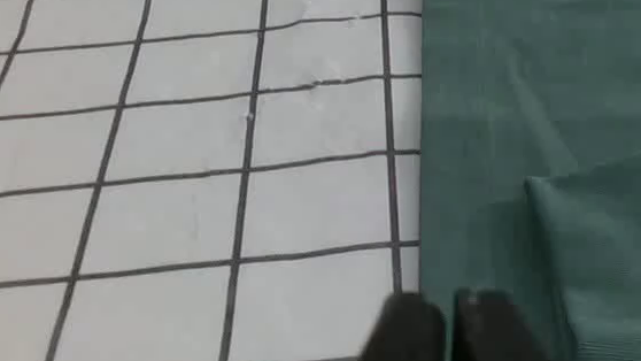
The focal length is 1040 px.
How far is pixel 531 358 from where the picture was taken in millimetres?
98

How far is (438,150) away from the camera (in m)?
0.33

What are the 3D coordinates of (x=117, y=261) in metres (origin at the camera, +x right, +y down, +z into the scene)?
(-0.058, 0.023, 0.313)

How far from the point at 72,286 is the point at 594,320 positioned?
14.6 centimetres

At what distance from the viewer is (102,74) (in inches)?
14.79

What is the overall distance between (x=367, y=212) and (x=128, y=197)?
7.5cm

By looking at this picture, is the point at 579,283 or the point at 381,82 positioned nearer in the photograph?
the point at 579,283

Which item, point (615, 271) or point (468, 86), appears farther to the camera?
point (468, 86)

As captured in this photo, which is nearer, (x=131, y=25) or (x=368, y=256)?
(x=368, y=256)

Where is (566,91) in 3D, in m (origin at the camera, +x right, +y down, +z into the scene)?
(0.083, -0.030, 0.343)

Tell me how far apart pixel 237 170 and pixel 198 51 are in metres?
0.07

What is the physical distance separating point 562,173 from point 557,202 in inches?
0.66

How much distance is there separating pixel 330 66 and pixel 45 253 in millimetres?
115

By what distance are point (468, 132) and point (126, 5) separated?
5.93 inches

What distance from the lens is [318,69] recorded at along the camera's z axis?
36.5 centimetres

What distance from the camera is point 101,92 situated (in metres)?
0.37

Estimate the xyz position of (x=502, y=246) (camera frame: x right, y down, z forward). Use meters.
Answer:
(0.053, 0.019, 0.299)

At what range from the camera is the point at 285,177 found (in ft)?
1.08

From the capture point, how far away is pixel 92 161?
0.34 m

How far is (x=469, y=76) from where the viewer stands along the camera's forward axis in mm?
353

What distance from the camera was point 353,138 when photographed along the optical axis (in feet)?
1.11
